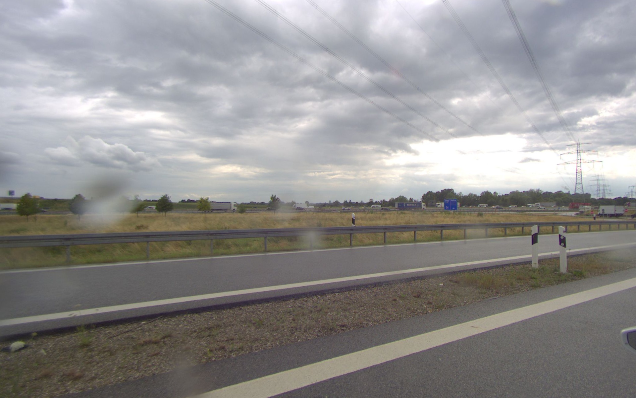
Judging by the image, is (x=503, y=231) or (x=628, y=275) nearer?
(x=628, y=275)

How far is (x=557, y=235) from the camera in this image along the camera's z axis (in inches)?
307

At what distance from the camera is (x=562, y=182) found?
7687mm

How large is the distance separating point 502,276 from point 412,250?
4.29 metres

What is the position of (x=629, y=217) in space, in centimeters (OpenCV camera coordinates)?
(2981, 144, 3146)

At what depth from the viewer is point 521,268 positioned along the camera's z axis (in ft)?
25.3

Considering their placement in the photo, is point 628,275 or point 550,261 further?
point 550,261

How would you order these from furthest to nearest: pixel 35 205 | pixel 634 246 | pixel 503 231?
pixel 35 205 → pixel 503 231 → pixel 634 246

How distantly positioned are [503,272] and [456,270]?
3.53ft

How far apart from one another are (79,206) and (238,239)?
66.0 metres

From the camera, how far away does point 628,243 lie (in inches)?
511

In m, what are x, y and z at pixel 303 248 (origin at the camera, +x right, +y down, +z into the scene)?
(-0.62, 1.64, 11.90)

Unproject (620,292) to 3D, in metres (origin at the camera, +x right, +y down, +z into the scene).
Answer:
(5.31, 1.55, 5.77)

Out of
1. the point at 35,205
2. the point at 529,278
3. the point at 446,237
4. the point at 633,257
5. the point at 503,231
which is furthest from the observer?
the point at 35,205

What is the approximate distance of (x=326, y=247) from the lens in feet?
40.2

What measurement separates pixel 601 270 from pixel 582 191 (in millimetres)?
1725

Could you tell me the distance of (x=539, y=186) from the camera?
314 inches

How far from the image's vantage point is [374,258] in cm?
911

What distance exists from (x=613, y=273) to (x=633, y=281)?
0.59 metres

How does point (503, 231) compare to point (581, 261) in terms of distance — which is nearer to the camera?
point (581, 261)

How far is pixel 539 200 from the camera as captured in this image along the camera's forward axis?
8092 millimetres

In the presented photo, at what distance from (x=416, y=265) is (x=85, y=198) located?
84.9 m

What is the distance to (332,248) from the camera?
11631 millimetres
